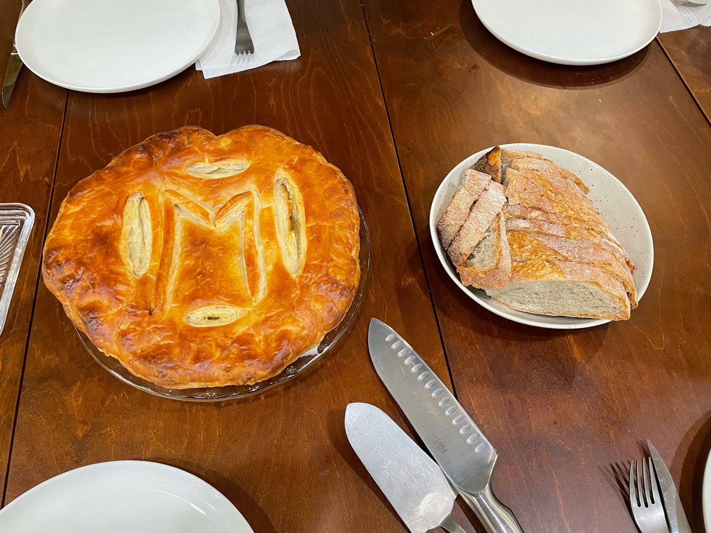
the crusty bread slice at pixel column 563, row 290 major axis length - 13 centimetres
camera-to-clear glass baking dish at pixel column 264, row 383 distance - 55 centimetres
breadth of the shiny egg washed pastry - 30 centimetres
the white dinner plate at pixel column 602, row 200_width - 23 centimetres
